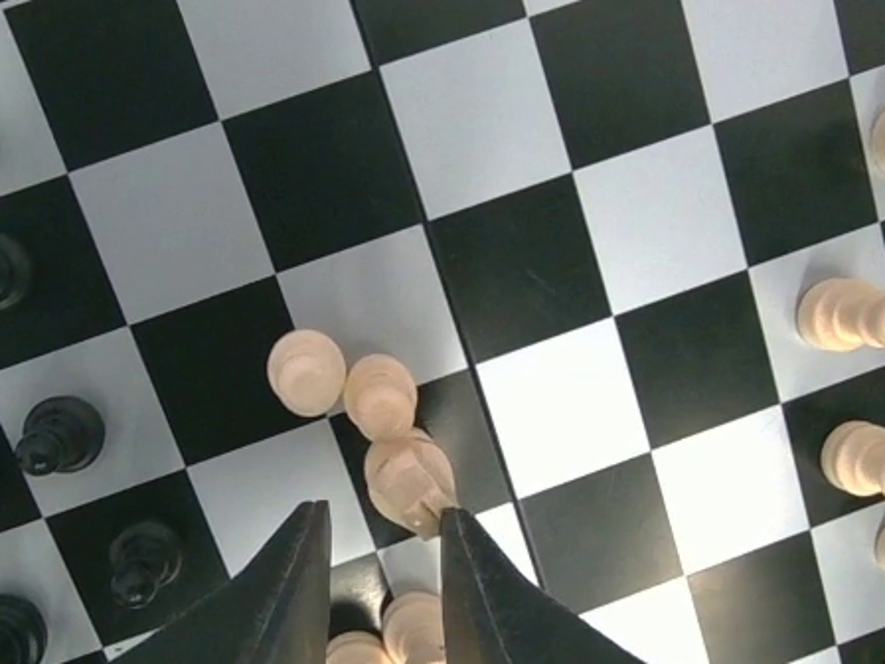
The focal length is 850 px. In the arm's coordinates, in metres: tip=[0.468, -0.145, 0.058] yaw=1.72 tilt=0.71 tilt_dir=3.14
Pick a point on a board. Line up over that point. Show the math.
Board: at (469, 149)
Where the gripper would land: (383, 507)
Error right in the image ≈ 0.020 m
Error up in the image ≈ 0.069 m
Image right, in the arm's axes = (cos(yaw), sin(yaw)) = (cos(1.72), sin(1.72)) = (-0.149, 0.989)
Image up, in the arm's axes = (-sin(yaw), cos(yaw)) = (-0.989, -0.149)
Move = error right · image right + error up · image up = 0.020 · (-0.149, 0.989) + 0.069 · (-0.989, -0.149) = (-0.071, 0.009) m
Goal = tip + move = (0.468, -0.145) + (-0.071, 0.009) = (0.397, -0.136) m
Distance to move = √((-0.071)² + 0.009²) = 0.072 m
Lined up to begin with (within 0.02 m)? 0.072 ≥ 0.02, so no
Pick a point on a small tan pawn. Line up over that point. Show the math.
Small tan pawn: at (417, 609)
Where the gripper would land: (383, 507)
Error right in the image ≈ 0.009 m
Error up in the image ≈ -0.028 m
Image right, in the arm's axes = (cos(yaw), sin(yaw)) = (cos(1.72), sin(1.72)) = (-0.149, 0.989)
Image up, in the arm's axes = (-sin(yaw), cos(yaw)) = (-0.989, -0.149)
Move = error right · image right + error up · image up = 0.009 · (-0.149, 0.989) + (-0.028) · (-0.989, -0.149) = (0.026, 0.013) m
Goal = tip + move = (0.468, -0.145) + (0.026, 0.013) = (0.494, -0.132) m
Distance to move = √(0.026² + 0.013²) = 0.029 m
Lined up to begin with (within 0.02 m)? 0.029 ≥ 0.02, so no
